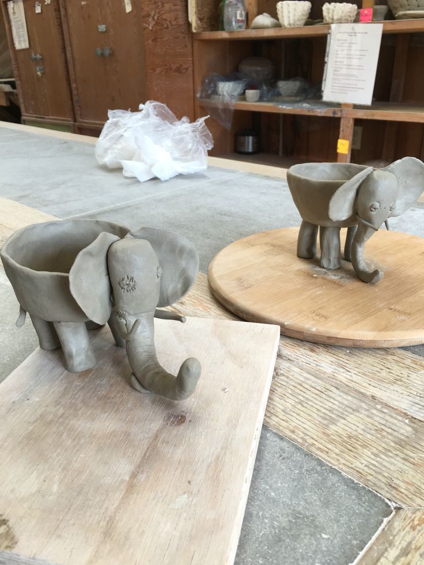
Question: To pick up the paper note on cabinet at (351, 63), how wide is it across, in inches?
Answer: 6.9in

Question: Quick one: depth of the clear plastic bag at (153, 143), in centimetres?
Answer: 235.7cm

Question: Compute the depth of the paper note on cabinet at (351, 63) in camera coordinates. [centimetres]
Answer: 250.1cm

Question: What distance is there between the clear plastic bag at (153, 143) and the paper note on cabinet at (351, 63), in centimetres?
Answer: 73.8cm

